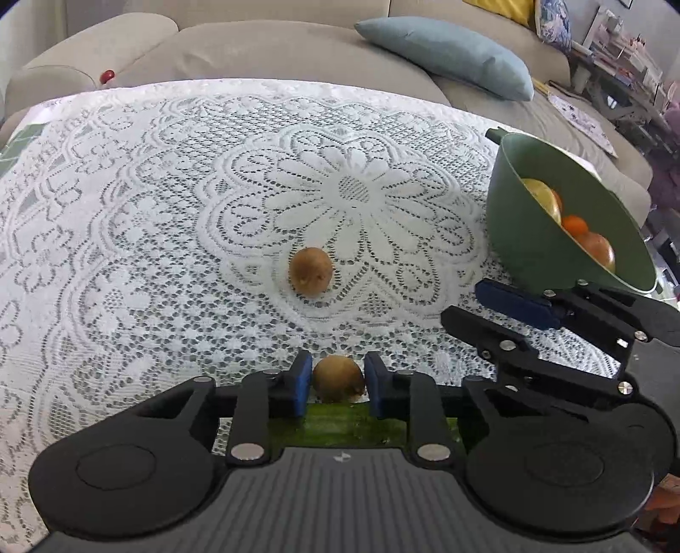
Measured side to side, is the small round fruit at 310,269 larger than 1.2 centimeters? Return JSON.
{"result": true}
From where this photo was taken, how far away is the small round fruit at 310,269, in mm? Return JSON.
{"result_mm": 185}
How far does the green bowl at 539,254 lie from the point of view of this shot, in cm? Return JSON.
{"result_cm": 19.2}
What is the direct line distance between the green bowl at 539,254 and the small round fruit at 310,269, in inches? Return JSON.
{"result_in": 6.2}
